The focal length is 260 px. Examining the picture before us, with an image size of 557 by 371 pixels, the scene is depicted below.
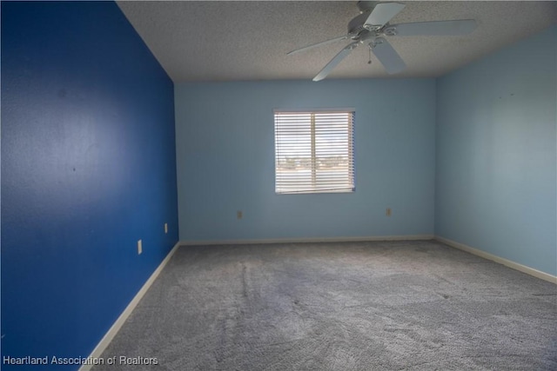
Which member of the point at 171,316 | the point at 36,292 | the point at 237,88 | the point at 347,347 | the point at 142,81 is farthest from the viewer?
the point at 237,88

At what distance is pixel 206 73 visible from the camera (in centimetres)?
342

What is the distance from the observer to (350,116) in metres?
3.98

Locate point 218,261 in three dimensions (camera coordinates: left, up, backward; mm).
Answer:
(726, -922, -3217)

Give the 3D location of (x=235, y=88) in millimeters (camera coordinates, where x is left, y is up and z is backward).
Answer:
(623, 1409, -3818)

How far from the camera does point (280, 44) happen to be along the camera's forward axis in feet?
8.73

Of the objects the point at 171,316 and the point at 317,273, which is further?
the point at 317,273

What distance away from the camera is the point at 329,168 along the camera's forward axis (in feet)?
13.1

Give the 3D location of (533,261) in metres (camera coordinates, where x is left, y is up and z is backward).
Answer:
(-2.56, -0.76, -2.65)

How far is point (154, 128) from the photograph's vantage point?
9.31ft

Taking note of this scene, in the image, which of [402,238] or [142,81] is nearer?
[142,81]

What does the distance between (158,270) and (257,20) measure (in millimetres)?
2614

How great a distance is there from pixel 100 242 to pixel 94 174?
427 mm

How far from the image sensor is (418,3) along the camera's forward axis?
204 cm

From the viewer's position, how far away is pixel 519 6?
6.93ft

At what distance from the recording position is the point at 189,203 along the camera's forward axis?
387 cm

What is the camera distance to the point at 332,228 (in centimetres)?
399

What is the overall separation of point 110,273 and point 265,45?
2.41 m

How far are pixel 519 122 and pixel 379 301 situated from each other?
2414 mm

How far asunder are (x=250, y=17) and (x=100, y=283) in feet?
7.31

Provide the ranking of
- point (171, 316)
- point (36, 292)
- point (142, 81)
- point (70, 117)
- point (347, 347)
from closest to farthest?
point (36, 292), point (70, 117), point (347, 347), point (171, 316), point (142, 81)

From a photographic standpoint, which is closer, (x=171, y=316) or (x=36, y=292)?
(x=36, y=292)

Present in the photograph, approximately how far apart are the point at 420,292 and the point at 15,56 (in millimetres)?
3003
